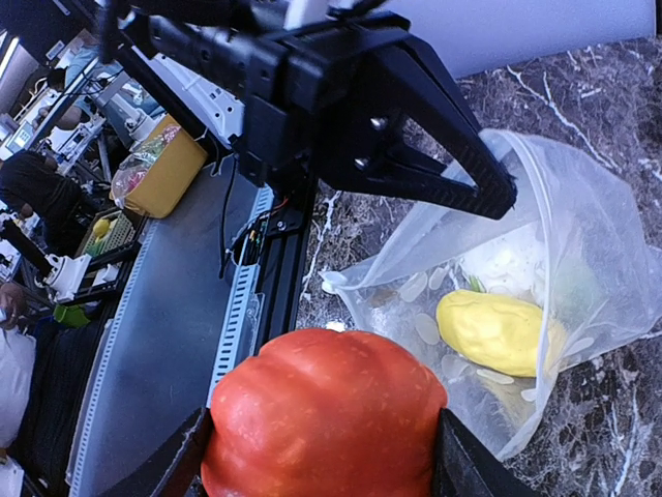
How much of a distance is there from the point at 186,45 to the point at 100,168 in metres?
3.68

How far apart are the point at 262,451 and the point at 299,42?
0.383ft

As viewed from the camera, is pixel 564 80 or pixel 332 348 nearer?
pixel 332 348

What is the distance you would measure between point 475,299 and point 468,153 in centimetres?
16.7

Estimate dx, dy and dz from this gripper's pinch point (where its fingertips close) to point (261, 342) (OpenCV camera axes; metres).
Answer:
(-0.079, 0.069, 0.353)

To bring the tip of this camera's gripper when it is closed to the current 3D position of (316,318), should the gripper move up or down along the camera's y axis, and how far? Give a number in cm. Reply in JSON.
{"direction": "down", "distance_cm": 3.2}

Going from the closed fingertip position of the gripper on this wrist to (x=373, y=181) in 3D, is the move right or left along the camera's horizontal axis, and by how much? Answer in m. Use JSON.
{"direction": "right", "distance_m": 0.022}

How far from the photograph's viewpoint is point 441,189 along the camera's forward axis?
14.0 centimetres

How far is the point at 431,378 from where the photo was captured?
94 mm

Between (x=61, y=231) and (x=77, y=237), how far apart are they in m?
0.16

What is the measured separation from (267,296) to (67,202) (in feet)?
8.68

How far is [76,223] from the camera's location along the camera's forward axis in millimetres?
2381

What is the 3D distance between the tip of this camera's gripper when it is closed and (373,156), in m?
0.11

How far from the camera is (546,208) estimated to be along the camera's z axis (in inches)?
4.44

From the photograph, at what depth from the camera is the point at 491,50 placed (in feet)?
1.62

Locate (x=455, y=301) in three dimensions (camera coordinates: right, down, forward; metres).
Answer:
(0.106, 0.042, 0.265)

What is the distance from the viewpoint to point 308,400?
76mm

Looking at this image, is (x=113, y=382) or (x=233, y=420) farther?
(x=113, y=382)

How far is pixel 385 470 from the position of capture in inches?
2.94

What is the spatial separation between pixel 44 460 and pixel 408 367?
97.3 cm

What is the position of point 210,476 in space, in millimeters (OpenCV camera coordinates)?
(-28, 58, 75)

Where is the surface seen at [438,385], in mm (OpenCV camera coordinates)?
(34, 39, 93)

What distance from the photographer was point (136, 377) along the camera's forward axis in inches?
21.37

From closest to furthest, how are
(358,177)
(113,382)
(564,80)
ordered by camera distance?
(358,177) → (564,80) → (113,382)

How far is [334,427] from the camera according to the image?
0.07 metres

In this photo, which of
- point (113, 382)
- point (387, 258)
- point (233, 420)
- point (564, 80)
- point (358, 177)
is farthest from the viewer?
point (113, 382)
